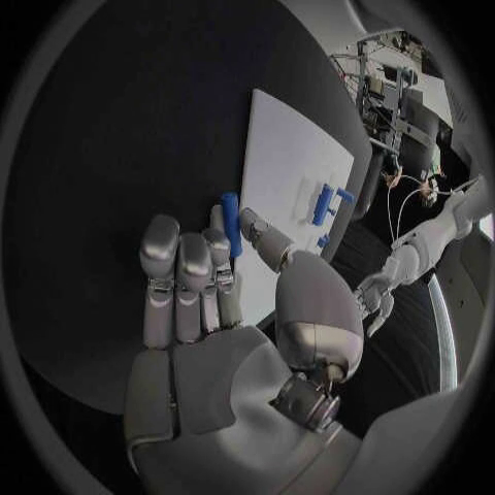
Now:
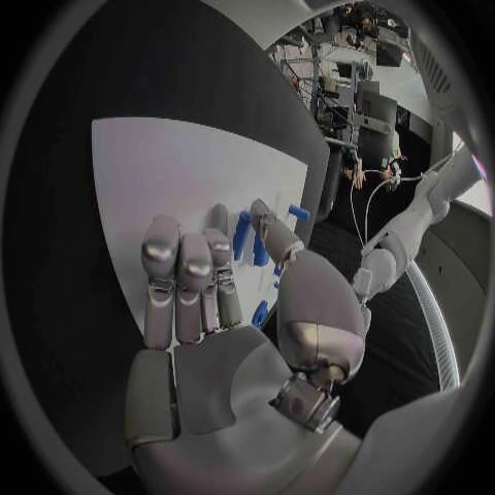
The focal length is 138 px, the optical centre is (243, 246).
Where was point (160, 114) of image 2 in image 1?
[285, 100]
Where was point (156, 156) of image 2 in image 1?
[282, 123]
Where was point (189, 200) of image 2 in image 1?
[290, 157]
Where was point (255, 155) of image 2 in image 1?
[324, 141]
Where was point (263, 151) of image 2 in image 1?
[328, 140]
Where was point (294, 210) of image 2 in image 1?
[340, 192]
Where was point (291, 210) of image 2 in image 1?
[337, 191]
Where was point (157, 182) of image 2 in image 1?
[280, 138]
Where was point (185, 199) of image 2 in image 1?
[289, 156]
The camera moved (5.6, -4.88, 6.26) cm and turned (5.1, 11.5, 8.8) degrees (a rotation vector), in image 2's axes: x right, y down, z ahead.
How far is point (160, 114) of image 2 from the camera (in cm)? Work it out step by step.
Match in image 1: (285, 100)
Lens distortion: too large to triangulate
Depth ≈ 6.5 cm
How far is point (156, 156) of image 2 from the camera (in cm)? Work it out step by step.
Match in image 1: (282, 123)
Lens distortion: too large to triangulate
Depth ≈ 7.1 cm
